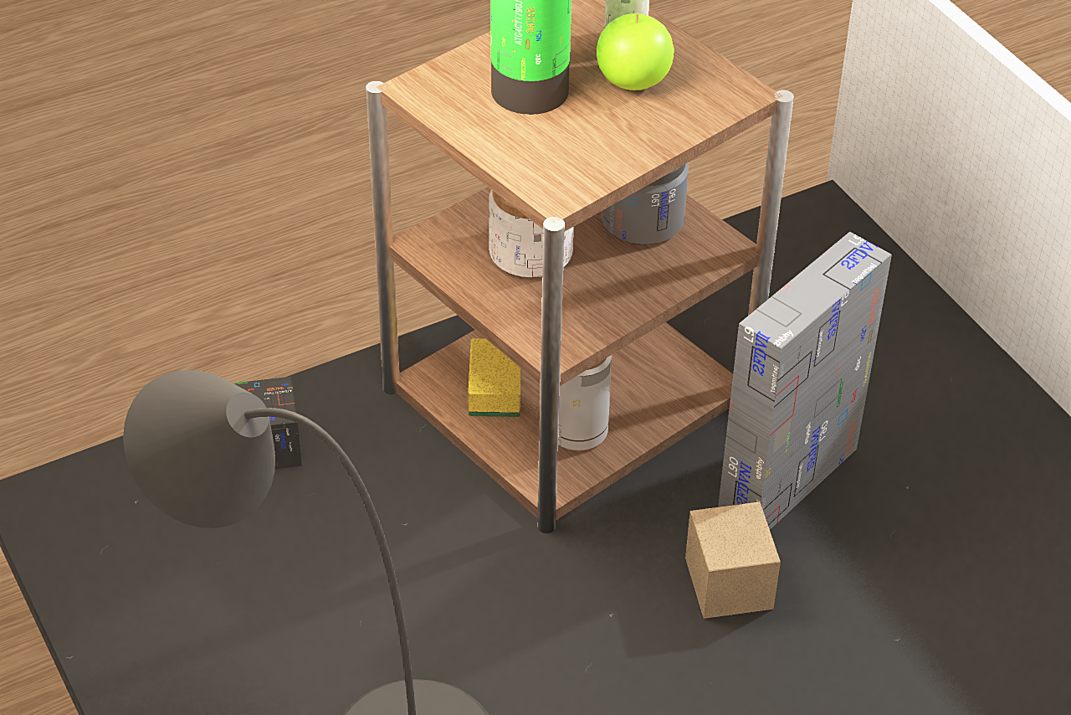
Input: Which is the more distant of the surface at 931,262 and the surface at 784,437?
Output: surface at 931,262
Input: Estimate the real-world distance between the surface at 931,262 and the sponge located at 493,382. (in metres) Digits only.
Output: 0.57
Input: please estimate depth for the box located at 803,378
(in metres) Digits only.
Output: 2.02
Input: distance camera the surface at 544,467
(in metres) Digits only.
Output: 2.08
